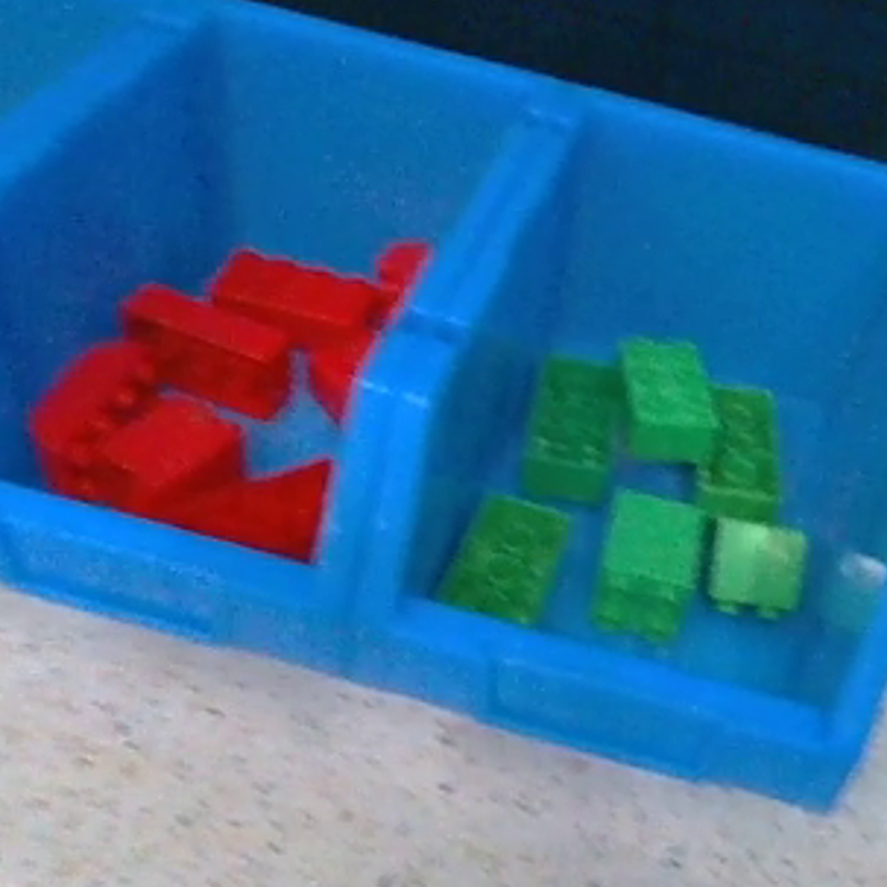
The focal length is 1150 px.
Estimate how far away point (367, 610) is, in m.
0.33
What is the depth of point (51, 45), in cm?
47.2
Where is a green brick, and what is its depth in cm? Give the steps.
Pixel: (665, 382)
Edge pixels: (627, 401), (712, 401)
Apparent span = 712 - 627 = 85 px
Physical span ≈ 3.2 cm
Distance = focal length · physical span / apparent span = 1150 · 3.2 / 85 = 43.3 cm
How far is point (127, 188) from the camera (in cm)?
42.2
